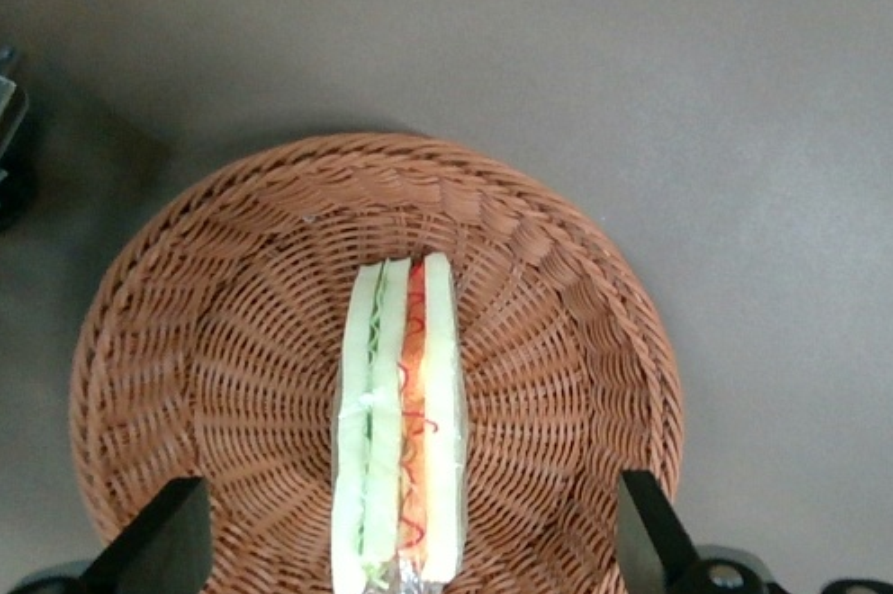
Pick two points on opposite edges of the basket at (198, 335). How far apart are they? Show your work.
Physical size ≈ 28.5 cm
Opposite edges: (71, 405), (681, 405)
Apparent size = 681 − 71 = 610 px
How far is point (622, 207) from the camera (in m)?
0.36
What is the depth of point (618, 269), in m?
0.31
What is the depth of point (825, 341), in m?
0.38
